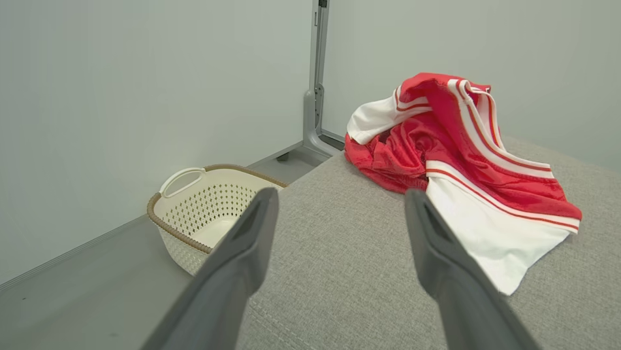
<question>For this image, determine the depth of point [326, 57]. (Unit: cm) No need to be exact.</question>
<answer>105 centimeters</answer>
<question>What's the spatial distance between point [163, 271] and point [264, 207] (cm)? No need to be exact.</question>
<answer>73 centimeters</answer>
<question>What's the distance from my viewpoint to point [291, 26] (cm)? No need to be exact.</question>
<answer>85 centimeters</answer>
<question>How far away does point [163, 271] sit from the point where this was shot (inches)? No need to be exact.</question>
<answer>28 inches</answer>
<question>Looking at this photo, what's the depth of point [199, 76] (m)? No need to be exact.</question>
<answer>0.70 meters</answer>
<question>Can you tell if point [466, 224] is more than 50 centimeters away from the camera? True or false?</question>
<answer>false</answer>
